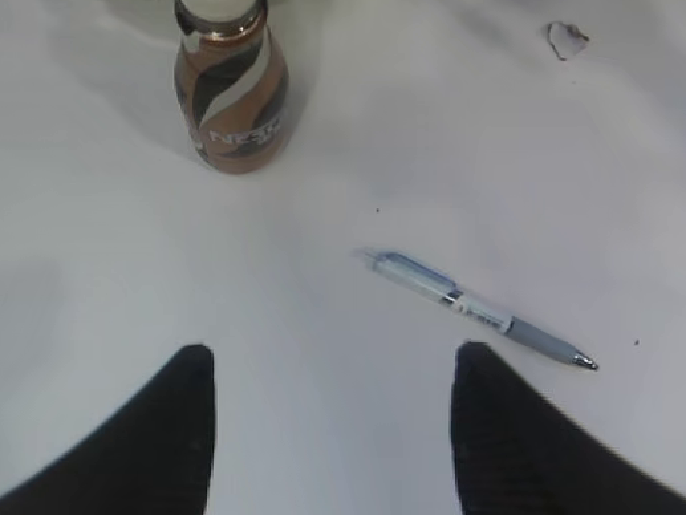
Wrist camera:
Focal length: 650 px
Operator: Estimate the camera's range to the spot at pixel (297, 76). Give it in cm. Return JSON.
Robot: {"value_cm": 40.3}
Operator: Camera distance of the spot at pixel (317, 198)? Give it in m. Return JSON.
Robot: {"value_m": 0.389}
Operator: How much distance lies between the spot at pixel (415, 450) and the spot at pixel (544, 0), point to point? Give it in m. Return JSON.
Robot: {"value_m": 0.300}
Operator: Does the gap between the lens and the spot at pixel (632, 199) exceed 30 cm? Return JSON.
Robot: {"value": true}
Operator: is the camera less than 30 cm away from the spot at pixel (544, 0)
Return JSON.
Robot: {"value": false}
